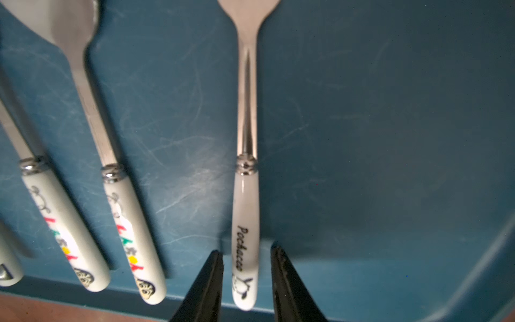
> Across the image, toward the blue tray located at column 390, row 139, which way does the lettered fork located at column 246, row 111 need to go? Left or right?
Right
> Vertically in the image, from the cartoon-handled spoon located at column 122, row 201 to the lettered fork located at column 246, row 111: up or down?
Up
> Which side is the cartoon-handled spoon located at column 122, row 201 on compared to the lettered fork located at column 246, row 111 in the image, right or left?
Left
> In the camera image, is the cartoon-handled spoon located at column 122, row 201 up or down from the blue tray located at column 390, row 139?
Down
